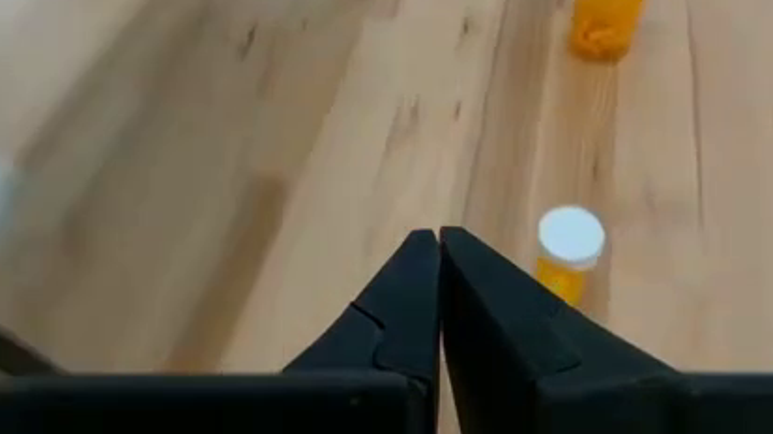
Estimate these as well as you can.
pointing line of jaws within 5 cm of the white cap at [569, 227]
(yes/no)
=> No
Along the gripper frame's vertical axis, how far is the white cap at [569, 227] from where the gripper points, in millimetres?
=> Down: 61 mm
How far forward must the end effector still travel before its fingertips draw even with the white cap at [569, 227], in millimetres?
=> 129 mm
